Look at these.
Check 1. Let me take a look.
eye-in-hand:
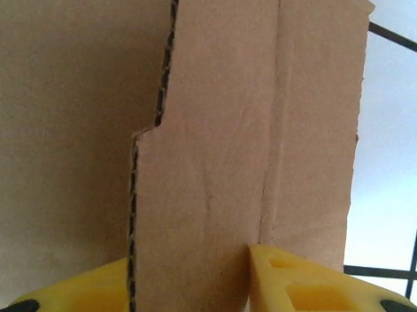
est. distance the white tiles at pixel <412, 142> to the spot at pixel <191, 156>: 132 millimeters
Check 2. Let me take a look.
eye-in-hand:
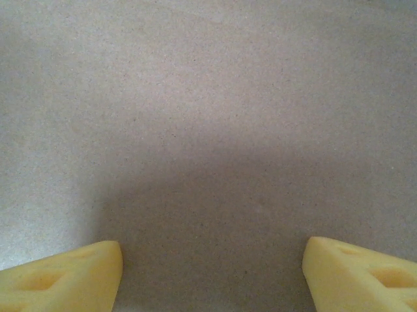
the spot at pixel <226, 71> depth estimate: 102 millimeters
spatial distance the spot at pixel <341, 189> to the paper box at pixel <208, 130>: 54 millimeters
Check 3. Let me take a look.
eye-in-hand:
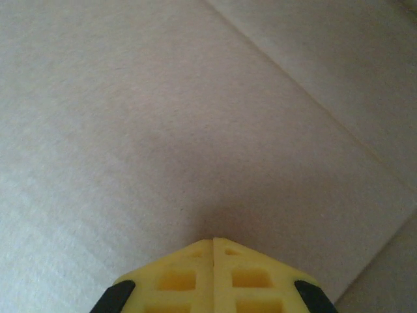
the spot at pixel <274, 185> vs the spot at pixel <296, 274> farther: The spot at pixel <274, 185>
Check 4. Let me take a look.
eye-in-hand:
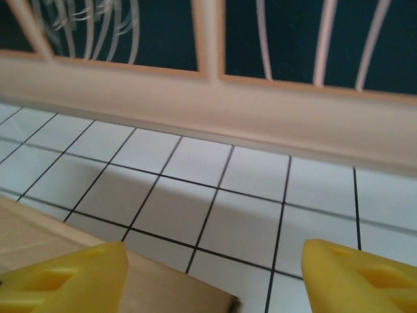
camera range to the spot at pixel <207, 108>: 470 millimeters
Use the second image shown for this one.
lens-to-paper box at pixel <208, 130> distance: 100 millimeters
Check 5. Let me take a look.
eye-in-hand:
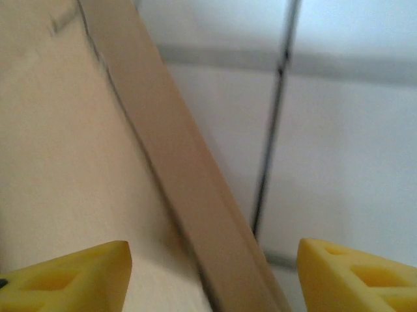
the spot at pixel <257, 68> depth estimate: 139 millimeters
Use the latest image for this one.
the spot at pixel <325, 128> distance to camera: 127 millimeters
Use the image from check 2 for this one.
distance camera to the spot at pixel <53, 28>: 109 millimeters
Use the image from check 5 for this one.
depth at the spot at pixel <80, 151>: 143 millimeters
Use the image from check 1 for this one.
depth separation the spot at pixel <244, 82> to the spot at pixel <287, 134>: 34 millimeters
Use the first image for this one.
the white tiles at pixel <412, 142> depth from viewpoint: 157 millimeters
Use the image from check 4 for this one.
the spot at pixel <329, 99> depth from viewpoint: 388 millimeters
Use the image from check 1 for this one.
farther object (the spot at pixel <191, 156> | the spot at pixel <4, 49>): The spot at pixel <4, 49>
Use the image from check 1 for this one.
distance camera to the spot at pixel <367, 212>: 149 millimeters
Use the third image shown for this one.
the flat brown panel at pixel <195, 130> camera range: 96 millimeters
